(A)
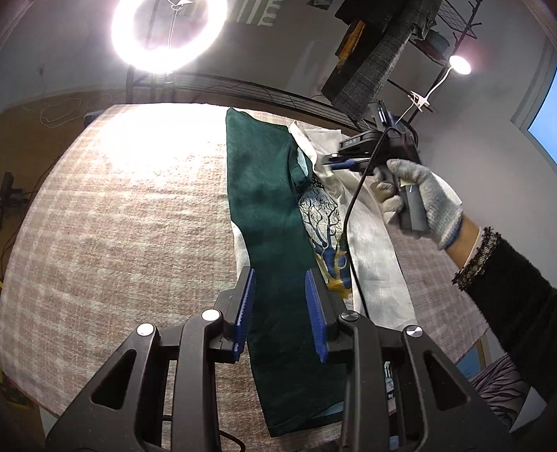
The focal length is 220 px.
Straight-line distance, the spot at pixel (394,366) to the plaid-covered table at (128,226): 304 mm.
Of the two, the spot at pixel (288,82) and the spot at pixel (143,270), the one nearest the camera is the spot at pixel (143,270).
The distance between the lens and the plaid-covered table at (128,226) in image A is 239 mm.
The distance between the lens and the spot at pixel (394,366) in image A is 62 mm.
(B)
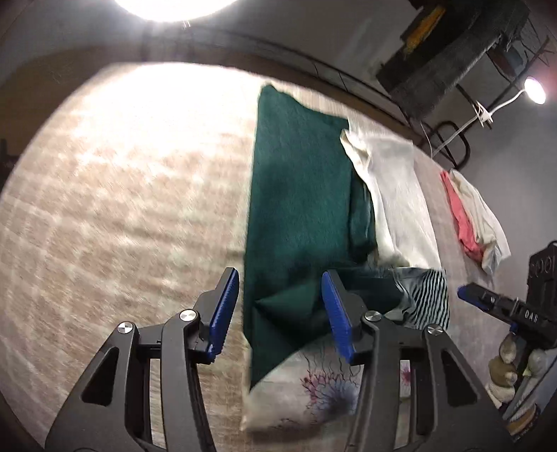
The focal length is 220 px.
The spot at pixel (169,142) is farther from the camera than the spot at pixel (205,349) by 145 mm.
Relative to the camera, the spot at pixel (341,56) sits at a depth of 981 mm.
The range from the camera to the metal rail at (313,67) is 778 mm.
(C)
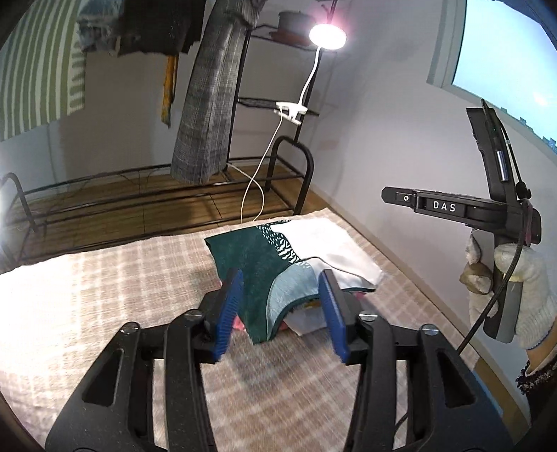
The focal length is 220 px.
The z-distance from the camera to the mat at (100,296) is 280 mm.
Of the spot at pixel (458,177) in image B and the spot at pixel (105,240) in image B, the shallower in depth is the spot at pixel (105,240) in image B.
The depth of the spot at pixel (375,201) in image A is 431 mm.
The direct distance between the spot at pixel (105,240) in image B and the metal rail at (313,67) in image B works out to 1013 mm.
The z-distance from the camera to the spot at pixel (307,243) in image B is 203 mm.
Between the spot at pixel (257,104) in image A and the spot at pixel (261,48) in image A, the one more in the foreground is the spot at pixel (257,104) in image A.
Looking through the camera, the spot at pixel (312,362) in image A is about 205 mm away.
